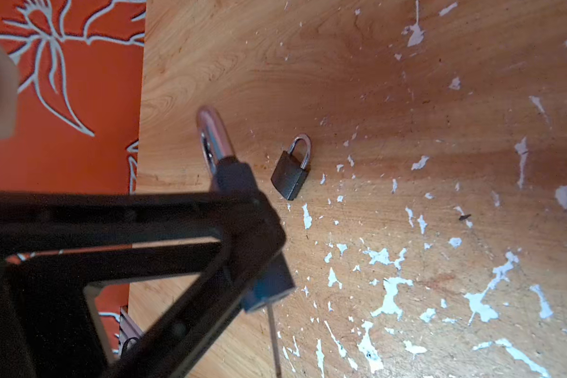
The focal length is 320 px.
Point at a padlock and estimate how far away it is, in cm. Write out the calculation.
Position in the image: (291, 172)
Edge pixels: (281, 193), (307, 136)
Span in the image = √((307 - 281)² + (193 - 136)²) = 63 px
Physical span ≈ 5.1 cm
Distance from the camera = focal length · physical span / span in the image = 320 · 5.1 / 63 = 25.9 cm
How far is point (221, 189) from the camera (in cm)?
8.2
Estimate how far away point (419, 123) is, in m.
0.20
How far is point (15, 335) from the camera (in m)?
0.07
